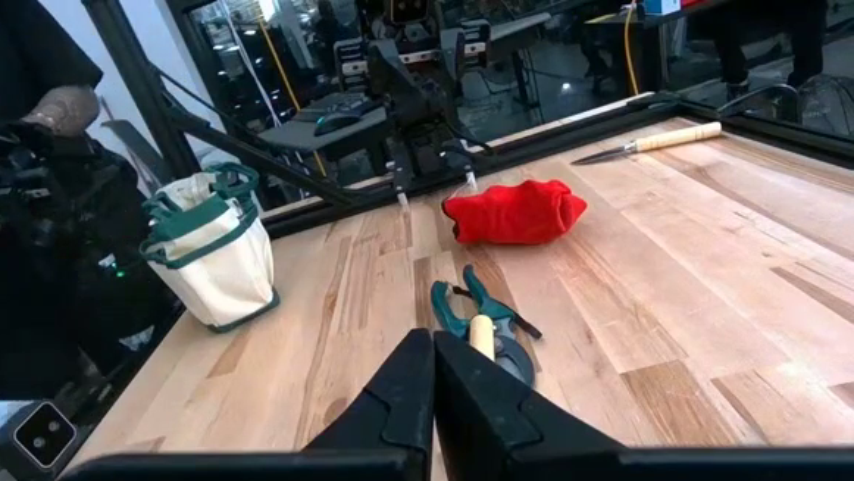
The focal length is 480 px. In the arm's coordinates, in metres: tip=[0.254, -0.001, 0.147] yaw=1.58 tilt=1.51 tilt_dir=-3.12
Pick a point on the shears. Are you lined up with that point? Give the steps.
Shears: pixel (513, 355)
Going straight down, the gripper lands: below the picture
Error right in the picture ≈ 0.029 m
Error up in the picture ≈ 0.195 m
Picture right, in the arm's axes = (cos(yaw), sin(yaw)) = (cos(1.58), sin(1.58)) = (-0.009, 1.000)
Picture up, in the arm's axes = (-sin(yaw), cos(yaw)) = (-1.000, -0.009)
Move = error right × picture right + error up × picture up = 0.029 × (-0.009, 1.000) + 0.195 × (-1.000, -0.009) = (-0.195, 0.027) m
Target = tip + move = (0.254, -0.001) + (-0.195, 0.027) = (0.059, 0.026) m
Distance to move = √((-0.195)² + 0.027²) = 0.197 m
Lined up (within 0.02 m)? 0.197 ≥ 0.02, so no
